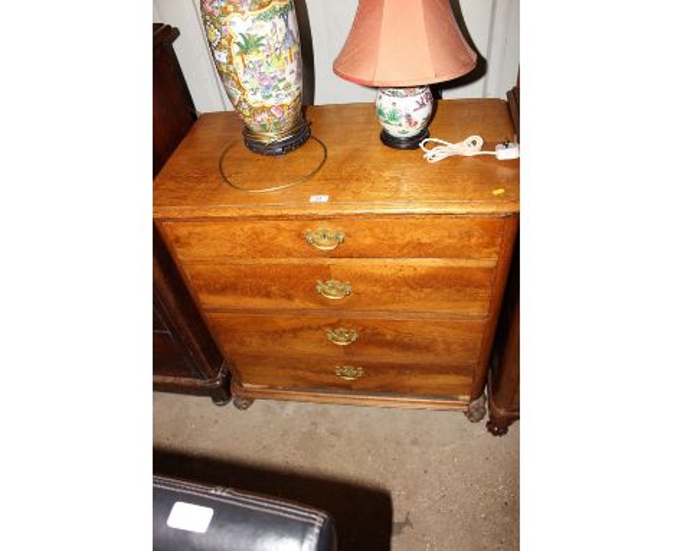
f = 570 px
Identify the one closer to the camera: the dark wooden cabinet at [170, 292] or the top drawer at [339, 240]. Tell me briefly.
The top drawer is in front.

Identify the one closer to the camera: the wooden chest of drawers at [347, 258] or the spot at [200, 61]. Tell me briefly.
The wooden chest of drawers at [347, 258] is in front.

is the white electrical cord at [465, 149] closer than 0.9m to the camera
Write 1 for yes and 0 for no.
0

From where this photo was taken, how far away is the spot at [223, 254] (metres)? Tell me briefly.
1.49m.

